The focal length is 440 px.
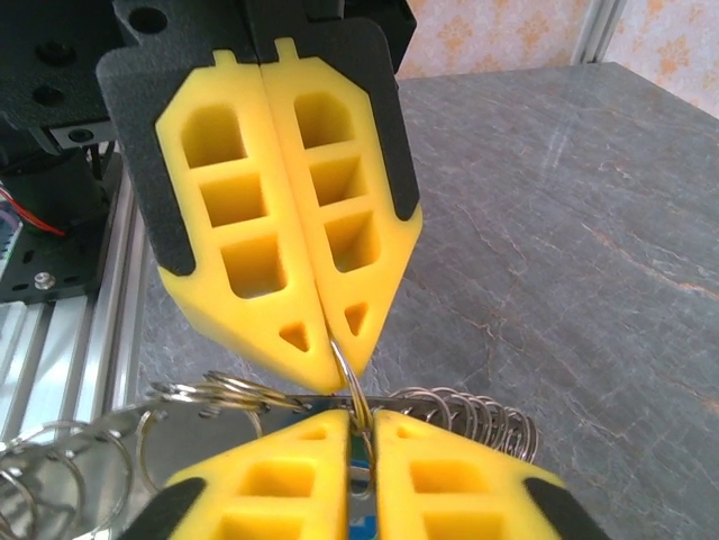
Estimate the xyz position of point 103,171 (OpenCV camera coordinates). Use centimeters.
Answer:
(-26.2, -9.5, 43.9)

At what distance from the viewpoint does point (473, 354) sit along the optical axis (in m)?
0.305

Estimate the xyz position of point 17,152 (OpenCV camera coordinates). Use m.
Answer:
(-0.243, -0.080, 0.305)

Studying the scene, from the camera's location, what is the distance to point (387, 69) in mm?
90

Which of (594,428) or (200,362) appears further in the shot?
(200,362)

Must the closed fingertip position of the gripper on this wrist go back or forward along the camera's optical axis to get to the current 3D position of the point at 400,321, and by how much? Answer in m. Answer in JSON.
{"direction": "forward", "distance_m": 0.231}

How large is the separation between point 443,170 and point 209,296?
0.424 meters

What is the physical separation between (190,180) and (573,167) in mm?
493

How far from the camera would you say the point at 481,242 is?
1.277ft

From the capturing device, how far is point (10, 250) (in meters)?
0.374

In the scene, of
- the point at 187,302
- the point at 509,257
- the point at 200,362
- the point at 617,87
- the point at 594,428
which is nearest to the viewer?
the point at 187,302

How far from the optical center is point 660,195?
1.469 ft

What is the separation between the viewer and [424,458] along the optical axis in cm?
7.1

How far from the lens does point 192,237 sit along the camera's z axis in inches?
2.98

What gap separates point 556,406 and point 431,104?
43.3 centimetres

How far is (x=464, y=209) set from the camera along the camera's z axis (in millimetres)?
422

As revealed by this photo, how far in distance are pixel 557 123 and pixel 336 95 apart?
1.815 ft

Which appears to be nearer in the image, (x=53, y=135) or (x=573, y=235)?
(x=53, y=135)

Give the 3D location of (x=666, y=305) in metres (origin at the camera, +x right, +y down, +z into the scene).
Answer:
(0.237, 0.031, 0.341)

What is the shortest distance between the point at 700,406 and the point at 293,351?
0.313 metres

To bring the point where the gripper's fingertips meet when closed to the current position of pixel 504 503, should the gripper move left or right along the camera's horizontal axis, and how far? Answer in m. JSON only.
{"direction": "right", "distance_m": 0.019}

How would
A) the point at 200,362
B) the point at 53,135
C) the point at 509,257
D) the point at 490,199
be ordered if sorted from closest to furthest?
the point at 53,135, the point at 200,362, the point at 509,257, the point at 490,199

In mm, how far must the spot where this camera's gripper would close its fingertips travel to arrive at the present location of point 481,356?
227

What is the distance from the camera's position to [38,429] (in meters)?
0.249

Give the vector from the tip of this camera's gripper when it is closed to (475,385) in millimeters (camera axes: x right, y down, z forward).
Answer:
(73, 43, 195)

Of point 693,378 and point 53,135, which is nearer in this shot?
point 53,135
